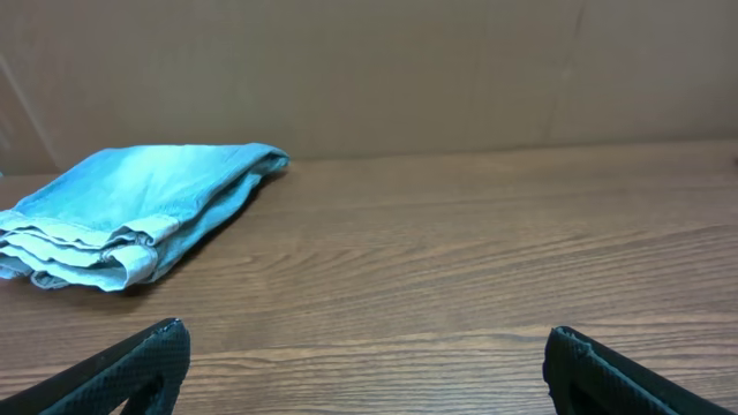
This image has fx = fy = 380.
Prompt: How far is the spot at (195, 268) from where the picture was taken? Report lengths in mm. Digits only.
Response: 384

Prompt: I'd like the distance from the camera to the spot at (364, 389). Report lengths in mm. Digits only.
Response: 267

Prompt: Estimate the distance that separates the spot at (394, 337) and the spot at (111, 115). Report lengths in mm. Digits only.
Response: 539

